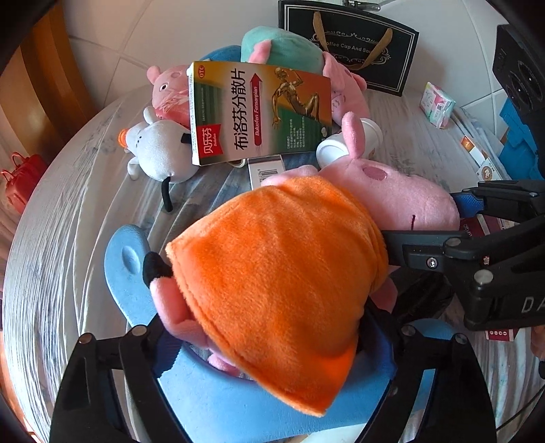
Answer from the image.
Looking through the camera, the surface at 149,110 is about 0.193 meters away.
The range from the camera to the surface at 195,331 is 0.072 meters.
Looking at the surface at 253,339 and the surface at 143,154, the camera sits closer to the surface at 253,339.
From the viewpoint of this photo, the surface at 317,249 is 0.078 meters away.
